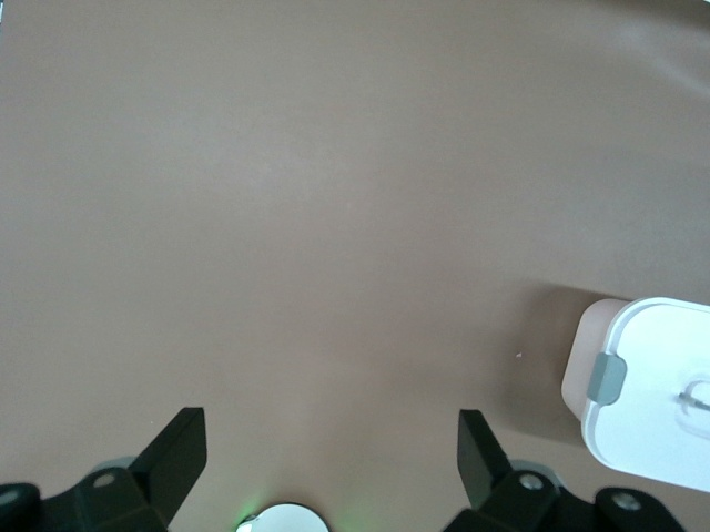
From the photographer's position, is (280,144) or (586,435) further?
(280,144)

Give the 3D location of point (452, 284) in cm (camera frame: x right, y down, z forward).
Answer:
(15.3, 2.2, 70.4)

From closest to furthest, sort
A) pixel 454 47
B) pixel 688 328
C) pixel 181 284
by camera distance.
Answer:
1. pixel 688 328
2. pixel 454 47
3. pixel 181 284

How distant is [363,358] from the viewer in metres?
0.72

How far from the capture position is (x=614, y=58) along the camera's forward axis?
0.66 meters

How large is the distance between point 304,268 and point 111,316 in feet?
1.13

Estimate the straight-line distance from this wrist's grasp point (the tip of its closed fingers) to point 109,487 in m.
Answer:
0.08

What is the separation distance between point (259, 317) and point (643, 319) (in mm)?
560

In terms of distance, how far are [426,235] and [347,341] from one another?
0.22m

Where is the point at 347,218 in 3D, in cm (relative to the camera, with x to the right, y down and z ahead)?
(-1.8, -8.4, 70.1)

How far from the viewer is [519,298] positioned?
0.70 meters

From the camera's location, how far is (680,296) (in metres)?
0.69

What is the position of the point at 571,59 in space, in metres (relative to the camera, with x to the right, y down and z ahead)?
(0.332, -0.329, 0.663)

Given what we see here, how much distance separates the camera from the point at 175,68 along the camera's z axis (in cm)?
68.8

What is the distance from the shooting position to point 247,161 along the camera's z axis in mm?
698

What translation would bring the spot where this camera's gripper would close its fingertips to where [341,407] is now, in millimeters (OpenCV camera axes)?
(-19, 171, 568)

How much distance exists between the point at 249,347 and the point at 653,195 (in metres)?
0.70

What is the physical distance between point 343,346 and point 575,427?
0.41 m

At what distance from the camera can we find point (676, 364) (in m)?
0.55

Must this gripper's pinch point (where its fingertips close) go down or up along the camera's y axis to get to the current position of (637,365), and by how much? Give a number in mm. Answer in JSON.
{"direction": "down", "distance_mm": 59}

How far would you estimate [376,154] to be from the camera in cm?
68.9

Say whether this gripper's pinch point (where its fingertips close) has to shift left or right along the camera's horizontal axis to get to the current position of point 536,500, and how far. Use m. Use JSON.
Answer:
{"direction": "right", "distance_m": 0.051}

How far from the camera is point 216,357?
733 mm

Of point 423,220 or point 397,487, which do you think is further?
point 397,487

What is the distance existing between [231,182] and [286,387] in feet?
1.17

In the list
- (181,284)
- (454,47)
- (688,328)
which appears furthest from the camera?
(181,284)
